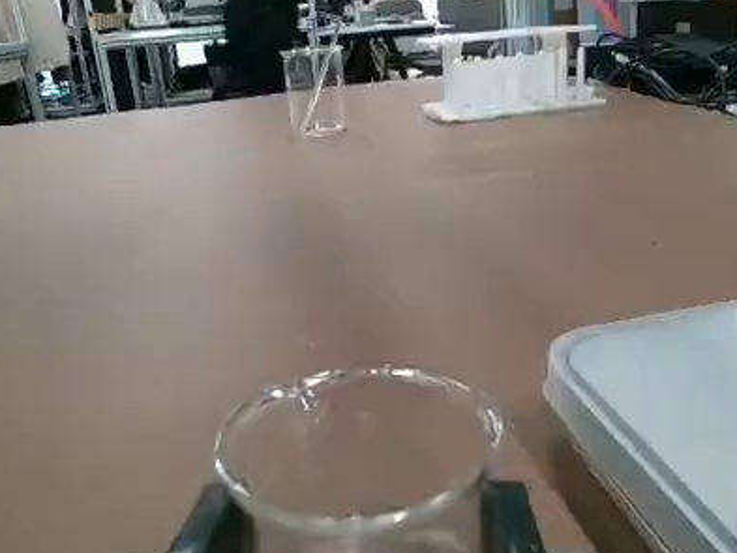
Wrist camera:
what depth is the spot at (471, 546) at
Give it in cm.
The depth is 14.1 centimetres.
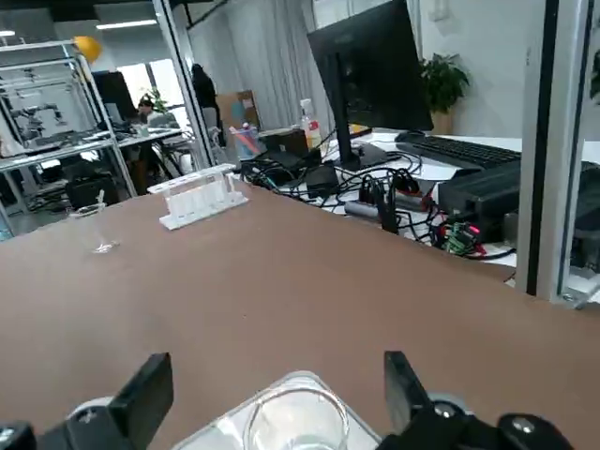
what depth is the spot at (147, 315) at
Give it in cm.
The depth is 53.9 centimetres.
